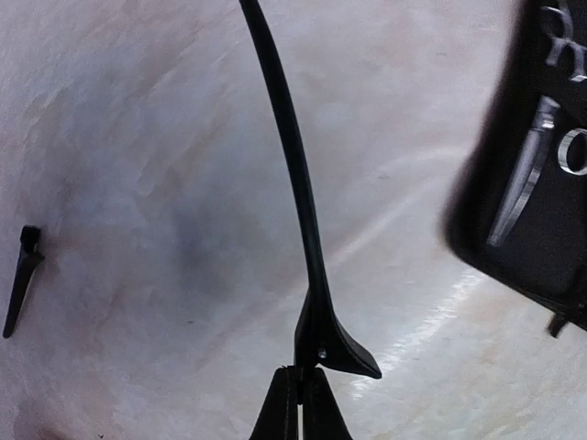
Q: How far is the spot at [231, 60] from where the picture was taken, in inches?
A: In camera coordinates, the spot at [231, 60] has a depth of 6.0in.
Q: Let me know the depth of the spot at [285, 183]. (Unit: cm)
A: Relative to the camera, the spot at [285, 183] sits at a depth of 15.4cm.
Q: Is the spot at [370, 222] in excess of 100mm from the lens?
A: yes
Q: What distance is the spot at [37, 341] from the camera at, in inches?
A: Seen from the camera, the spot at [37, 341] lies at a depth of 7.1in.
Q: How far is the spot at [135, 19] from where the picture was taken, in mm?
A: The camera sees the spot at [135, 19] at a depth of 154mm.
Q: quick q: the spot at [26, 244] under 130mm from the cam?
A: no
